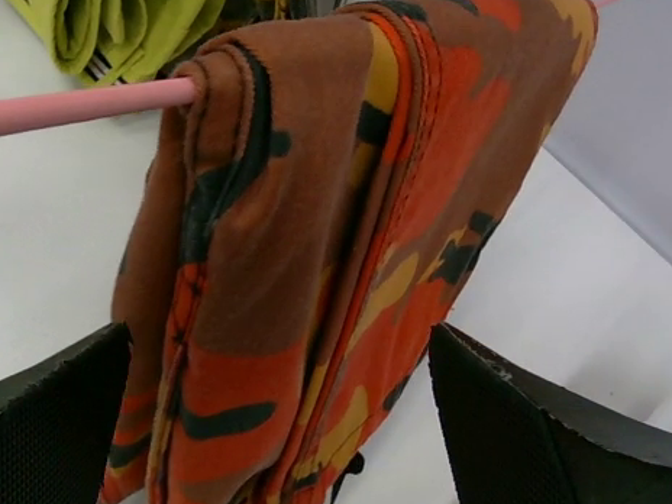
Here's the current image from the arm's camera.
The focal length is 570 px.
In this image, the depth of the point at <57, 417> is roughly 10 centimetres.
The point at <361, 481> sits 37 centimetres from the camera.
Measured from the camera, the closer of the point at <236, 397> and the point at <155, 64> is the point at <236, 397>.
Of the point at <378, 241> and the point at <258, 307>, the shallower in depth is the point at <258, 307>.
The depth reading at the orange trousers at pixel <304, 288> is 16 centimetres.
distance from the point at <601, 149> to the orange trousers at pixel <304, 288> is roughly 54 centimetres
